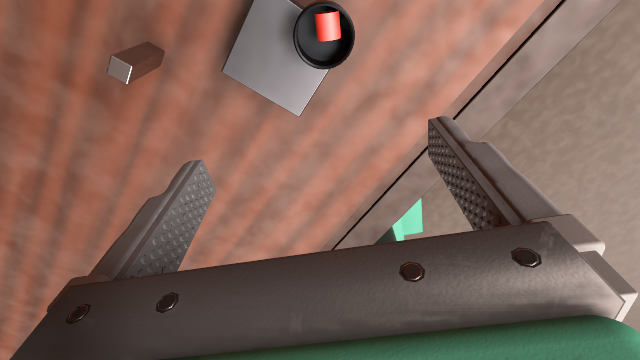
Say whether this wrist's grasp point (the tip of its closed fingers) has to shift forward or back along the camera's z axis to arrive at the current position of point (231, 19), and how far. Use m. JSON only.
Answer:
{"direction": "forward", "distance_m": 0.165}

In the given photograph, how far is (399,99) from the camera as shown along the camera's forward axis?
366mm

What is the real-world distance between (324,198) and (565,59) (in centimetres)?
115.3

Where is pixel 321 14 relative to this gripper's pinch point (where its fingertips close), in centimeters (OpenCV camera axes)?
(0.4, -13.3, 11.3)

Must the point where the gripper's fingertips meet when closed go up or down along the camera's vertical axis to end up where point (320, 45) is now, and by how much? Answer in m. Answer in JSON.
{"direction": "up", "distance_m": 0.121}

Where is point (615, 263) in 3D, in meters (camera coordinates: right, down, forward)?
(1.620, 0.458, 1.667)

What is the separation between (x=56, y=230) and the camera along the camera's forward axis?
47.7 centimetres

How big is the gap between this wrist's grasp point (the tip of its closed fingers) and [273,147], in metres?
0.257

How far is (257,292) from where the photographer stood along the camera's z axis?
0.201 ft

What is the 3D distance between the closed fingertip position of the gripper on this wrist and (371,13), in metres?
0.236

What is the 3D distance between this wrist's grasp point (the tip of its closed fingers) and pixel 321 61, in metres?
0.186

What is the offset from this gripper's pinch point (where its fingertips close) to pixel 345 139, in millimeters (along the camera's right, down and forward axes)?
(36, -41, 243)

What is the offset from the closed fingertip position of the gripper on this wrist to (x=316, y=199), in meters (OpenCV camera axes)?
(-0.003, 0.040, 0.296)

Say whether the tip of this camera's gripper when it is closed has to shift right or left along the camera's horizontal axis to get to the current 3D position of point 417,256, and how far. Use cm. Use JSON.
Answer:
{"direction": "right", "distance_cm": 2.2}

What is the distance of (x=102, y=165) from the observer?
41.3 centimetres

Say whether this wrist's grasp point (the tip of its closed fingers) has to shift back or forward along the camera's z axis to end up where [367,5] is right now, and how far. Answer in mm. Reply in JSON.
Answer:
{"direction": "forward", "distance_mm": 159}

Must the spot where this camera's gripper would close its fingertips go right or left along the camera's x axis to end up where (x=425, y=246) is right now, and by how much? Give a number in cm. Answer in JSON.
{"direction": "right", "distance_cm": 2.4}

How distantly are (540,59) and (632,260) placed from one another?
2.045 m

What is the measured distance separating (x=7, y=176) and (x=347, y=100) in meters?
0.478

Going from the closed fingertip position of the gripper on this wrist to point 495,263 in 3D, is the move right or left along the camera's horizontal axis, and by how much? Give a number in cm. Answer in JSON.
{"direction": "right", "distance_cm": 3.5}
